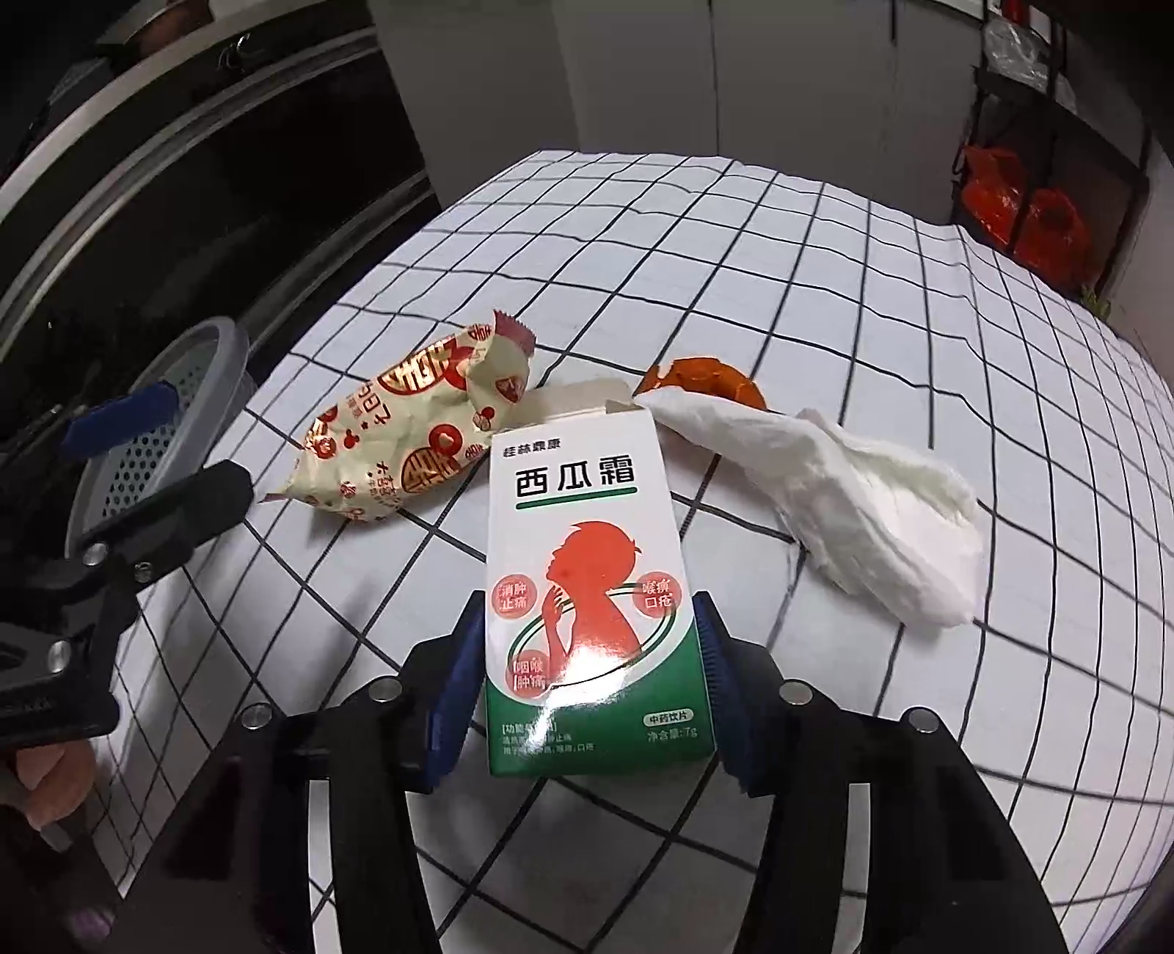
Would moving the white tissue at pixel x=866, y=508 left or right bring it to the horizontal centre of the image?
left
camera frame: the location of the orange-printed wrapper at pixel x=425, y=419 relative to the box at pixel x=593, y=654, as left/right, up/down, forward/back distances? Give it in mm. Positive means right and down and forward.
(-54, -60, 42)
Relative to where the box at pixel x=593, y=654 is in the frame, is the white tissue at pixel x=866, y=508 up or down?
up
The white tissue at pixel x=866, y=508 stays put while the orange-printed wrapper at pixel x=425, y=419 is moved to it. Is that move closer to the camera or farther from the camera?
closer
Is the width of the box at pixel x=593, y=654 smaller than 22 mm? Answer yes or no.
no
